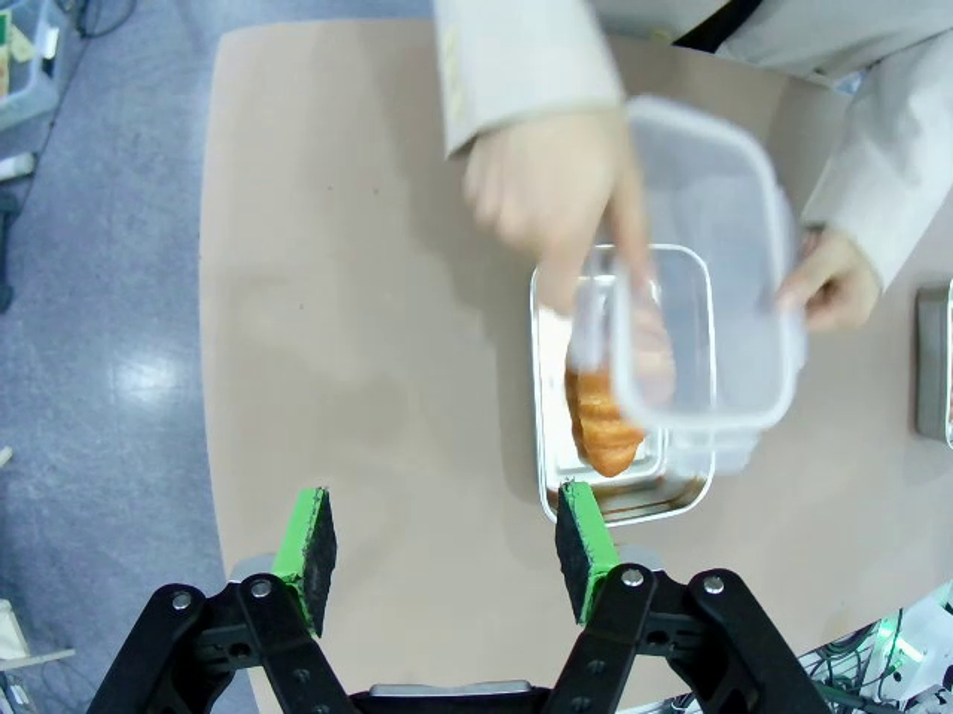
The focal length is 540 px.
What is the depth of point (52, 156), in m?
1.07
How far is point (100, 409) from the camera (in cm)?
113.8
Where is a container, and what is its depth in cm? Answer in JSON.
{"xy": [934, 298], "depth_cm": 40.9}
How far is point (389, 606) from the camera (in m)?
0.39
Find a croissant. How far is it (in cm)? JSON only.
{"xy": [606, 439], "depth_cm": 36.3}
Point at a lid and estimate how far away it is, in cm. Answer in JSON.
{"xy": [706, 353], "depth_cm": 36.4}
